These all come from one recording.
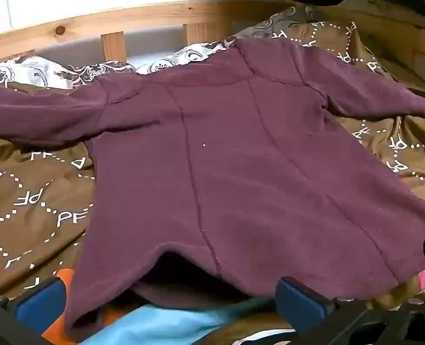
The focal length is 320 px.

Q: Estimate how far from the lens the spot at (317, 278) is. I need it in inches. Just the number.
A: 8.4
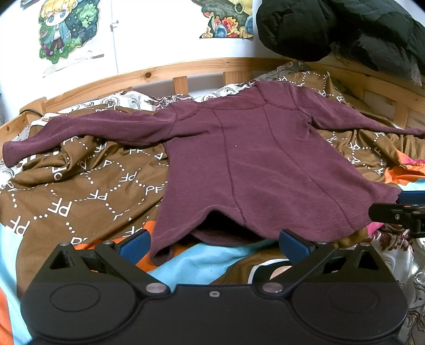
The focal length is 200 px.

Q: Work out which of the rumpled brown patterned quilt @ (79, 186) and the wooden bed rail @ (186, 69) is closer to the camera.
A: rumpled brown patterned quilt
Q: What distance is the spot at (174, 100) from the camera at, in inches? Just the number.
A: 24.2
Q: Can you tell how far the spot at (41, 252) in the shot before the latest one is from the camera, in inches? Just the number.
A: 9.9
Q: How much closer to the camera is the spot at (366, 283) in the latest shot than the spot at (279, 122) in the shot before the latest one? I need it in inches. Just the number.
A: 16.7
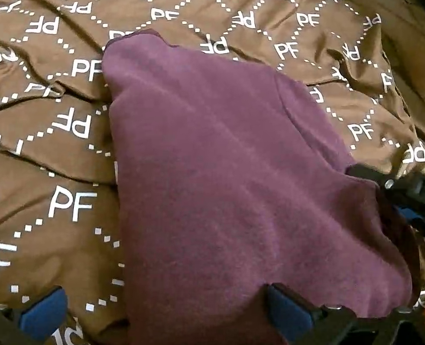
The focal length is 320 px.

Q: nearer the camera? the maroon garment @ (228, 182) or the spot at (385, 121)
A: maroon garment @ (228, 182)
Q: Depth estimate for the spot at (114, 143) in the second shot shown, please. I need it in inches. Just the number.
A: 14.9
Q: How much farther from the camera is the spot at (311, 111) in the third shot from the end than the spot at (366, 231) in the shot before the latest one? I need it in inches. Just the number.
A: 10.7
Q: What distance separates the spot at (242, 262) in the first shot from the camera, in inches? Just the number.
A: 8.9
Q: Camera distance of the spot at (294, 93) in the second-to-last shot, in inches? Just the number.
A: 20.4
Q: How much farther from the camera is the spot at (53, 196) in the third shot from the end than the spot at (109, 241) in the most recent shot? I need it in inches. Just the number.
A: 5.1
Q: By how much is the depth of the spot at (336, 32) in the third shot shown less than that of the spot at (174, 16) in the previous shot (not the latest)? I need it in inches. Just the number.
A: 5.0
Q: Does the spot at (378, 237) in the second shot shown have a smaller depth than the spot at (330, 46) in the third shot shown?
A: yes
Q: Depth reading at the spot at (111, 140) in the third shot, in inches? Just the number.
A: 10.1
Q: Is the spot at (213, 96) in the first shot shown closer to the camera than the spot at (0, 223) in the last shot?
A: no
